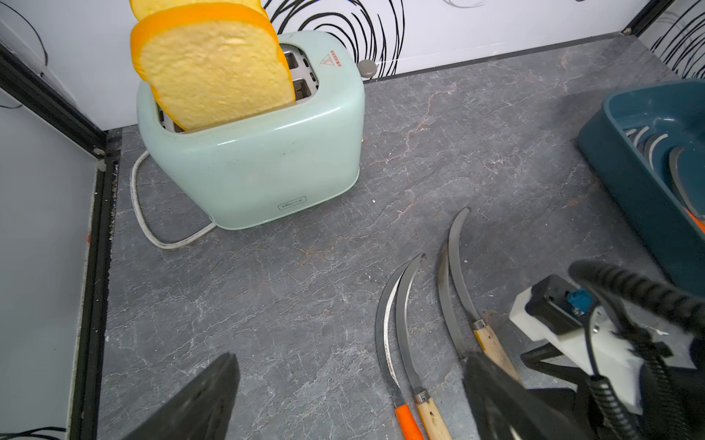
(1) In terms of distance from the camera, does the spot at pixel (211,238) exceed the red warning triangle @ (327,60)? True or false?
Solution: true
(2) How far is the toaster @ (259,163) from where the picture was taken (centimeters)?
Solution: 24.9
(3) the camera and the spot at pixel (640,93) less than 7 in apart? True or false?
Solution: false
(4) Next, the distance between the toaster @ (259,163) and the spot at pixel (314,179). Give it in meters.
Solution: 0.075
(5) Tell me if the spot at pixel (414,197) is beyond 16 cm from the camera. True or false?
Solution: true
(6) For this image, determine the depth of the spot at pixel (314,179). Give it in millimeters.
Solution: 307
